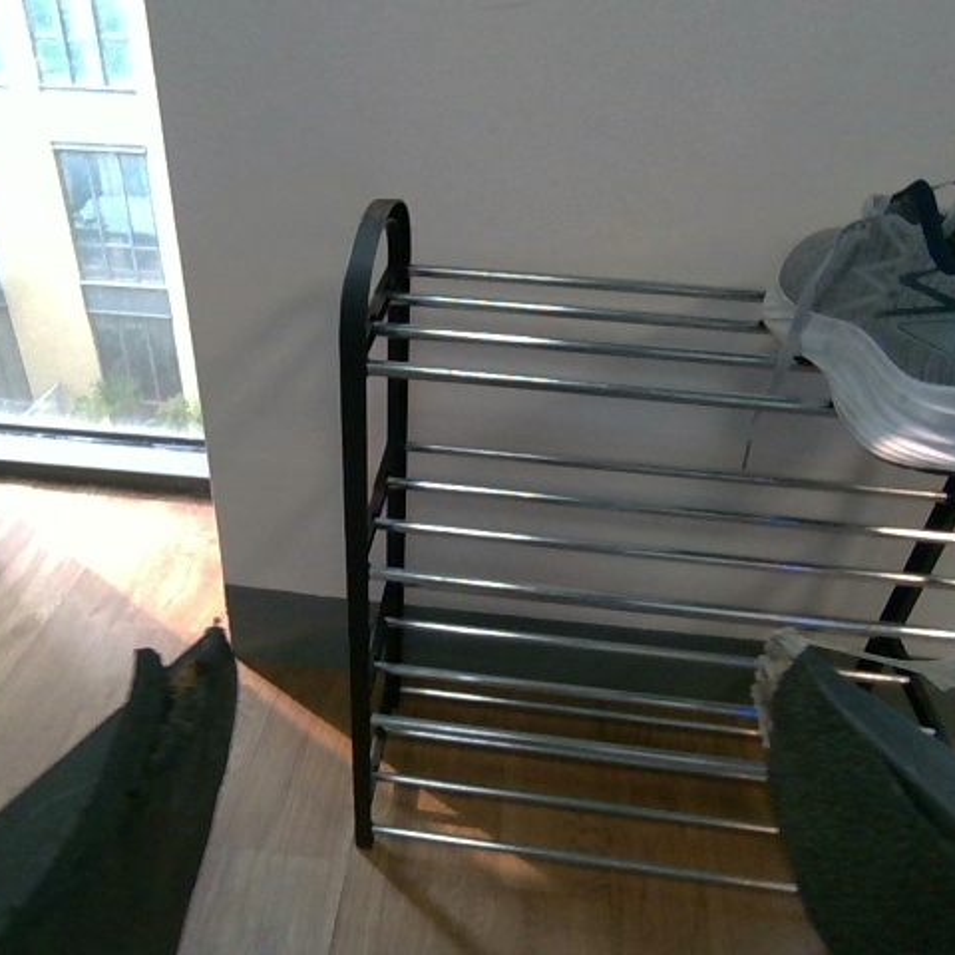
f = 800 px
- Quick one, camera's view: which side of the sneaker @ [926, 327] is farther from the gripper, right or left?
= right
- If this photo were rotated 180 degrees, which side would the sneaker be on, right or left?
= left
